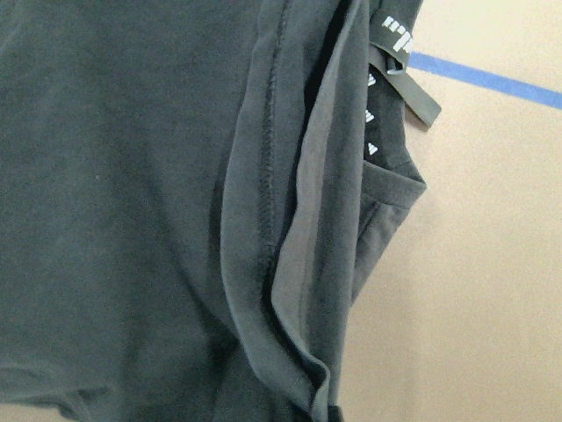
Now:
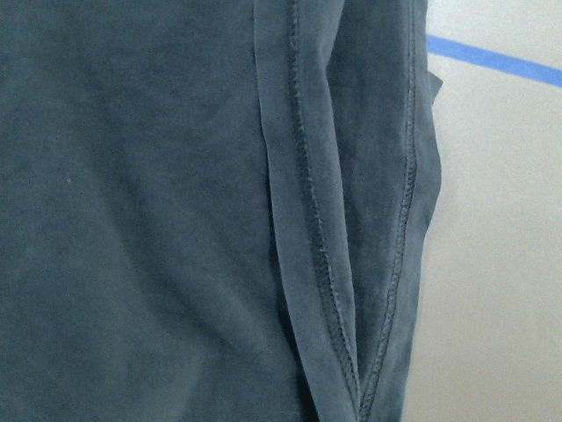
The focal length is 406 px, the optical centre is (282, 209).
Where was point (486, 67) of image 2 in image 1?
[490, 89]
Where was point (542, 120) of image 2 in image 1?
[541, 140]
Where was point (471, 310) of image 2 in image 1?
[467, 315]
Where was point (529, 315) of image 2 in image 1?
[522, 322]
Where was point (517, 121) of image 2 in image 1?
[518, 140]
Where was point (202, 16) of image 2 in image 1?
[228, 39]
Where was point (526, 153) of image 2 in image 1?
[525, 170]
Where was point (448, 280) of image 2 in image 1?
[446, 287]
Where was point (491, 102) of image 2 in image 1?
[493, 122]
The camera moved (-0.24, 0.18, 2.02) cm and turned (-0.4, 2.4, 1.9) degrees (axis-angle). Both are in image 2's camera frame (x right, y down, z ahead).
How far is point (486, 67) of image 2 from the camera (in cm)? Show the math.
In image 1: (490, 89)
Lens distortion: small
With the camera's turn undone = (490, 89) rotated by (0.4, -2.4, -1.9) degrees = (465, 82)
Disparity in x = 465 - 486 = -21 px
Pixels from centre = 465 - 282 = 183 px
Depth = (focal length * move right - pixels from centre * move ahead) / disparity = (406 * (-0.24) - 183 * 2.02) / (-21) = (-97.44 - 369.66) / (-21) = -467.1 / (-21) = 22.2 cm
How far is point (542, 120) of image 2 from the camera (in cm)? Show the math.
In image 1: (541, 140)
Lens distortion: small
With the camera's turn undone = (541, 140) rotated by (0.4, -2.4, -1.9) degrees = (516, 131)
Disparity in x = 516 - 542 = -26 px
Pixels from centre = 516 - 282 = 234 px
Depth = (focal length * move right - pixels from centre * move ahead) / disparity = (406 * (-0.24) - 234 * 2.02) / (-26) = (-97.44 - 472.68) / (-26) = -570.12 / (-26) = 21.9 cm
